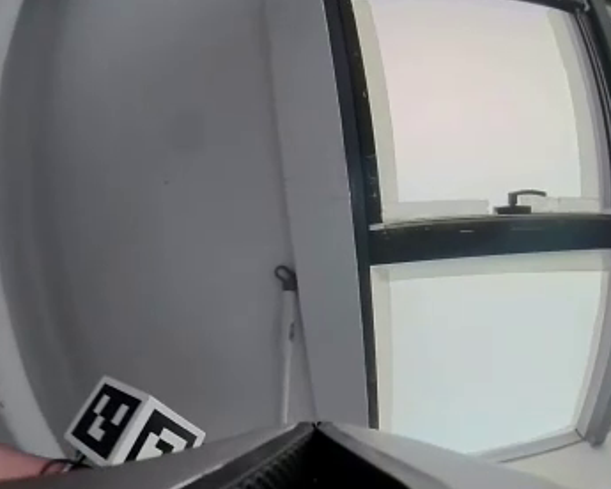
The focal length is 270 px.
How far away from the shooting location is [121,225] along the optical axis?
0.470 m

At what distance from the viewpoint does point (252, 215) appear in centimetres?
42.1

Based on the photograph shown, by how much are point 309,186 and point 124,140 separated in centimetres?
37.4

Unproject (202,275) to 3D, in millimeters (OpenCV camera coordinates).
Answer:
(-176, 49, 443)

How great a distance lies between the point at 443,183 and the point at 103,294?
2.869 ft

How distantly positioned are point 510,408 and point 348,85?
1.111 metres

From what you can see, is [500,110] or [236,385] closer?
[236,385]

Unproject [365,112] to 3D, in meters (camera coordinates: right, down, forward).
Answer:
(0.146, -0.334, 0.647)

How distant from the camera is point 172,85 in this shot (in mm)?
437

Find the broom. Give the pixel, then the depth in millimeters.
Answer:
(287,335), 412 millimeters

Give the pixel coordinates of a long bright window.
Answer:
(496, 116)

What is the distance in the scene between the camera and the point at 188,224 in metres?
0.442

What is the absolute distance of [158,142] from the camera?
1.465ft

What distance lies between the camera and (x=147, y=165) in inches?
17.81

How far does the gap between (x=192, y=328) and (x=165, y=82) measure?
0.452 m

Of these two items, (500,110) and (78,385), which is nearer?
(78,385)

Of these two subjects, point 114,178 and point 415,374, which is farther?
point 415,374

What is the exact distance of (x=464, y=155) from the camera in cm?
67.7

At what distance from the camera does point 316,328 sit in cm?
39.9
